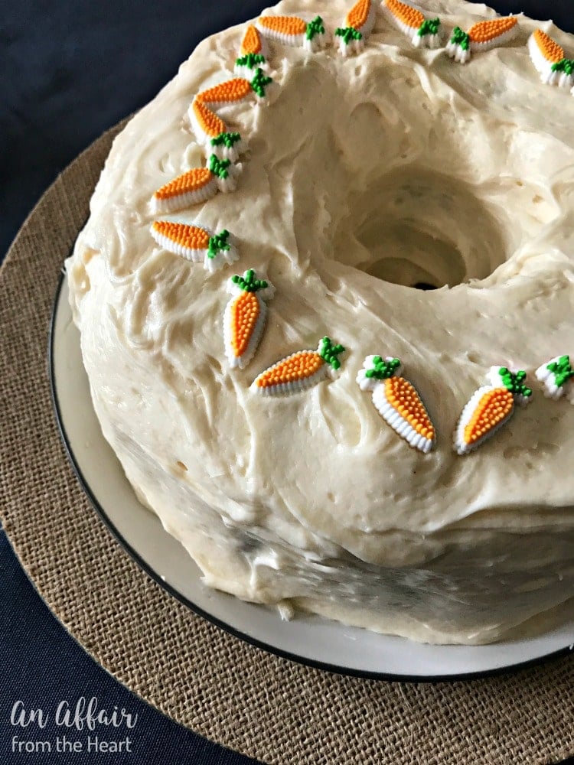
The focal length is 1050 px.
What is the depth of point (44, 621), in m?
0.436
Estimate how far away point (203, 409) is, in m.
0.319
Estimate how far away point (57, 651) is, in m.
0.430
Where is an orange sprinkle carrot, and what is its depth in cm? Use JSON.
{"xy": [245, 317], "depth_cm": 31.9}
